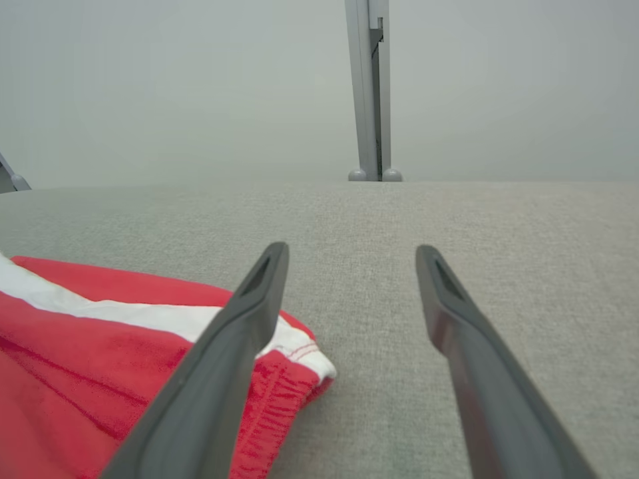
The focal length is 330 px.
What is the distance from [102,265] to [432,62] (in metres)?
0.52

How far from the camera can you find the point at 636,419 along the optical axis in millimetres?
129

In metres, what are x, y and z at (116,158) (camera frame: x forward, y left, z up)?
(0.795, 0.466, 0.188)

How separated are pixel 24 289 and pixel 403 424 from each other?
252 millimetres

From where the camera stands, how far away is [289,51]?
55.8 centimetres

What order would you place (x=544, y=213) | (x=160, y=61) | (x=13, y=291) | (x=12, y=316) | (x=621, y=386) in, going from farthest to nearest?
(x=160, y=61) → (x=544, y=213) → (x=13, y=291) → (x=12, y=316) → (x=621, y=386)

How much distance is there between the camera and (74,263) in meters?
0.28

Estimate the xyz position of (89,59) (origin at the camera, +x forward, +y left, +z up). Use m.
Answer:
(0.659, 0.443, 0.348)

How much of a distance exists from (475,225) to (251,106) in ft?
1.68

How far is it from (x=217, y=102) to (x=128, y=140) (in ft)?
0.83

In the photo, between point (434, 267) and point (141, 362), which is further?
point (141, 362)

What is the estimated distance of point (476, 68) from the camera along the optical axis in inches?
19.35

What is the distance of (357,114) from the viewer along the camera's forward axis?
0.59 metres

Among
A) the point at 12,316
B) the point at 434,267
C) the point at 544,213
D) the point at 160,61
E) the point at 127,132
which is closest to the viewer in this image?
the point at 434,267

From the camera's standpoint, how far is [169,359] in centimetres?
15.4

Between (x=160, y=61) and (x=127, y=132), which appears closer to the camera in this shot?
(x=160, y=61)

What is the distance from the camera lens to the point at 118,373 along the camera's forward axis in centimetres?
15.2

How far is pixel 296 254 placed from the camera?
260 mm

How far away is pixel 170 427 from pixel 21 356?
0.17 m

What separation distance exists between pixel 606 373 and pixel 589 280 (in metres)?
0.07

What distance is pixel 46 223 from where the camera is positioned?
38.9cm

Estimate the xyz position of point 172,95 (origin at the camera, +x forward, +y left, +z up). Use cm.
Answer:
(66.1, 28.5, 28.1)

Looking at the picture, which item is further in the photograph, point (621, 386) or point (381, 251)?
point (381, 251)
